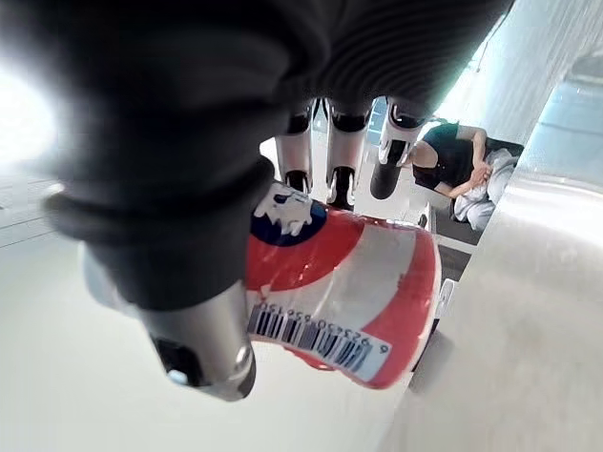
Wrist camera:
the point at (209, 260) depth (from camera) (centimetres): 6.1
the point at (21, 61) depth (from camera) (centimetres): 4.0
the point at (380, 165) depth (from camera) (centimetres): 17.5
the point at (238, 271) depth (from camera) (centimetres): 6.8
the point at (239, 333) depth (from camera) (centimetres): 7.7
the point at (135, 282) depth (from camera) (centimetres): 6.0
